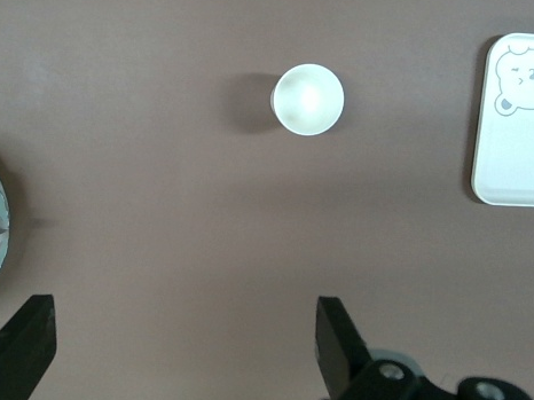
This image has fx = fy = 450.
gripper aperture needed for the cup located at (307, 96)? Tell me briefly.

Roughly 80 mm.

How far does the cup located at (307, 96) lie from the point of view of this shot? Tell me briefly.

Roughly 514 mm from the viewpoint.

